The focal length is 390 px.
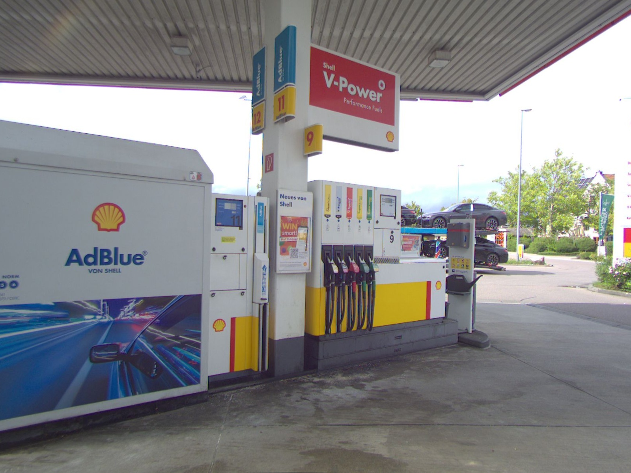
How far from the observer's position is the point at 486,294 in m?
11.8

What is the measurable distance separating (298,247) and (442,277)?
2631 millimetres

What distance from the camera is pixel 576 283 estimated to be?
1642 cm

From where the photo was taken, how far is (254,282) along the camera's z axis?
154 inches

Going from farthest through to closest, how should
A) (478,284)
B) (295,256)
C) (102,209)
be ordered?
1. (478,284)
2. (295,256)
3. (102,209)

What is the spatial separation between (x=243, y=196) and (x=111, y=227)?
1306mm

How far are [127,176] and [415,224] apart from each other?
18.8 metres

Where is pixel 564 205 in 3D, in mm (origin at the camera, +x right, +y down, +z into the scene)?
(36783, -4327, 59504)

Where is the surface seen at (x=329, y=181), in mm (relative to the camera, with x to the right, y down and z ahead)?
(164, -614, 4512)

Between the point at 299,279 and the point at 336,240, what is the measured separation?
25.7 inches

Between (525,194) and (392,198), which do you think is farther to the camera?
(525,194)

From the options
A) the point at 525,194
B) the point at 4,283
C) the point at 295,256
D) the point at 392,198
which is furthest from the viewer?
the point at 525,194

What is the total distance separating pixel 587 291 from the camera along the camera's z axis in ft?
44.1

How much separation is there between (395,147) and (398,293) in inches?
75.8

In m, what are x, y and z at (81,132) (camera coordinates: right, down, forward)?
(-1.85, -0.79, 2.99)

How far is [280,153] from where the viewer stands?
420cm

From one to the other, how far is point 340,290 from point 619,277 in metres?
13.9

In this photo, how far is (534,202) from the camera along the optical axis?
60300mm

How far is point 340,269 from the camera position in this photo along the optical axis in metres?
4.40

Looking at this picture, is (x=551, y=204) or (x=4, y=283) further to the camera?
(x=551, y=204)

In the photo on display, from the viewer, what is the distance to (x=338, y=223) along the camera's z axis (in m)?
4.64

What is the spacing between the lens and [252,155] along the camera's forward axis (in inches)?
156

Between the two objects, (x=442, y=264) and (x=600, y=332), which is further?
(x=600, y=332)
